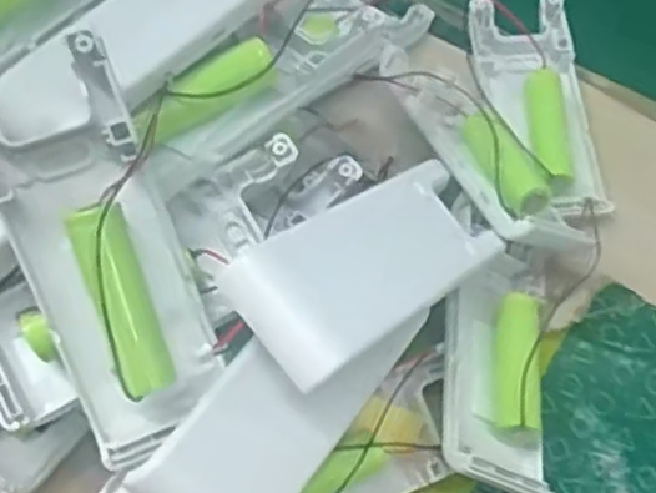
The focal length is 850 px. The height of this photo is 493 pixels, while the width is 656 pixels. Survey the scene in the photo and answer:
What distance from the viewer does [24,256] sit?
21.9 centimetres

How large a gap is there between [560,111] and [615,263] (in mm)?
63

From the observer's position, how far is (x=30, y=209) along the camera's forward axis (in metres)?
0.219

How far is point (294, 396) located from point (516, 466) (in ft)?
0.261

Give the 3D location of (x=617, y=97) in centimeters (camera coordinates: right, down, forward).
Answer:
(12.0, -6.1, 35.4)

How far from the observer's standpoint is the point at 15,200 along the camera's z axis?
21.7 centimetres

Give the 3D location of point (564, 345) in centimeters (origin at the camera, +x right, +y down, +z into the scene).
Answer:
(8.3, 3.5, 29.3)

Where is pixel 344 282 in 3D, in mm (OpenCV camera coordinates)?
(5, 10, 225)

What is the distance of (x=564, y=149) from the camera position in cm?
32.0

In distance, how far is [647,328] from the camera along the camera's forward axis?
11.63 inches

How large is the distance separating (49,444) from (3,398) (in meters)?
0.043

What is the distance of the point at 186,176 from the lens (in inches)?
9.80

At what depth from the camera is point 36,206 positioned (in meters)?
0.220

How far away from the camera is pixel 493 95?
34.9 cm

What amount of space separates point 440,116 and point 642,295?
0.101 meters

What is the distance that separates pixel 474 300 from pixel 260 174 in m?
0.085

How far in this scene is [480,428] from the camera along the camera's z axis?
10.24 inches
